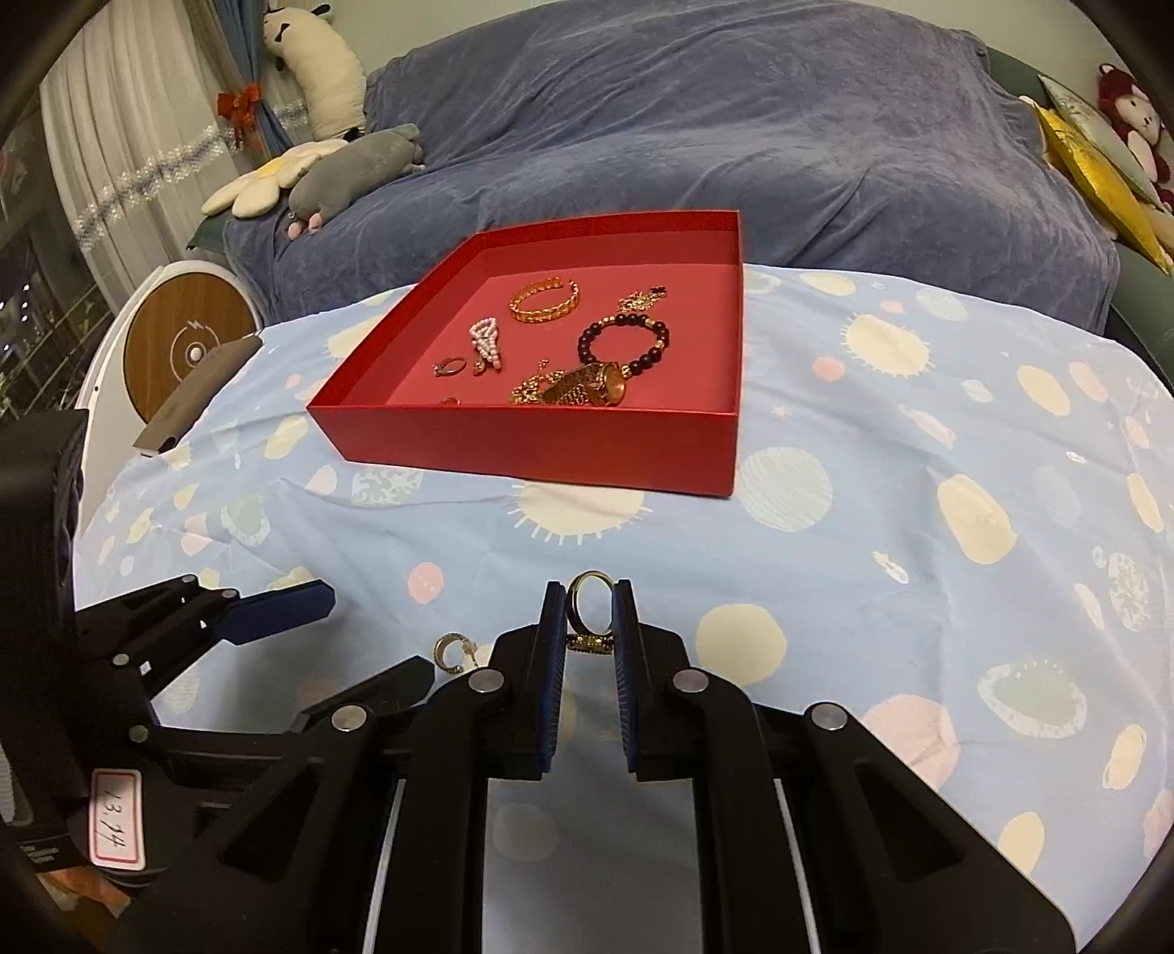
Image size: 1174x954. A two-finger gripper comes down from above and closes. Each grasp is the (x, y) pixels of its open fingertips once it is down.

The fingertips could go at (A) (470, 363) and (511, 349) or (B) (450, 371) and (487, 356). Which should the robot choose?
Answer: A

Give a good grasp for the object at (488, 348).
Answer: [[453, 344], [517, 323]]

